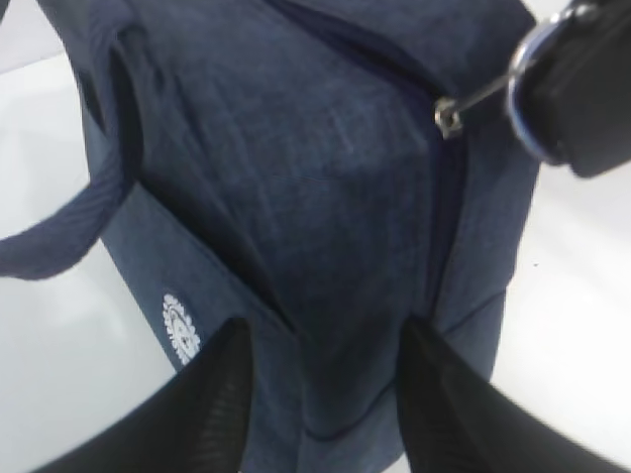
The depth of point (620, 399) is 28 centimetres.
Point (127, 323) lies at roughly 30 centimetres from the camera.
Point (135, 404) sits deeper in the scene than point (206, 377), by 18 centimetres.
